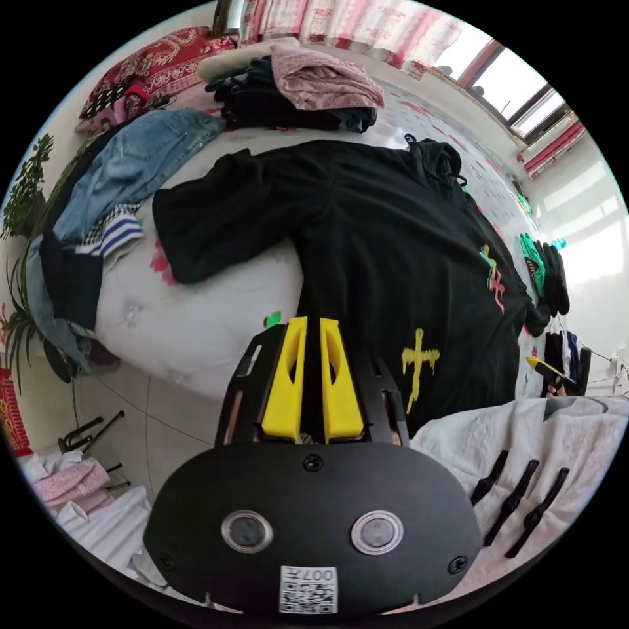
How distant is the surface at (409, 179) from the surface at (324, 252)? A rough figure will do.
311 mm
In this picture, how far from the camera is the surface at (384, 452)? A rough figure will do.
48 mm
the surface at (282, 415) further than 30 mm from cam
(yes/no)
yes
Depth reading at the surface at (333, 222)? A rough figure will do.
250 mm
